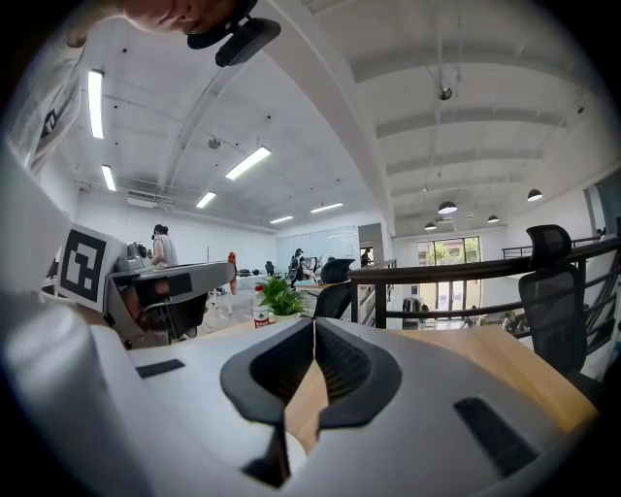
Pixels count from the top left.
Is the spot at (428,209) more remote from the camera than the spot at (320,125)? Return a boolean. true
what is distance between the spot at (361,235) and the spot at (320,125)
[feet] 14.3 feet
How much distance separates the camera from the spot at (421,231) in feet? 19.8 feet
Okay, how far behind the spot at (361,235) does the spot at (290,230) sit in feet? 3.3 feet
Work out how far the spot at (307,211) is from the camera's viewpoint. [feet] 22.0 feet
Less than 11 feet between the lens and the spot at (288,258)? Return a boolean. false
